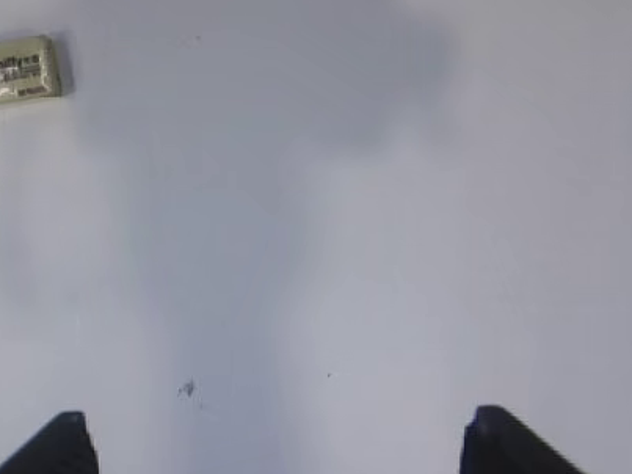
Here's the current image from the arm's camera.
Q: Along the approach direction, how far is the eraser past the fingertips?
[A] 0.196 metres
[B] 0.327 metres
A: A
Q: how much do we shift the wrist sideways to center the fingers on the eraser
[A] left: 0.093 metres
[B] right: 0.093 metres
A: A
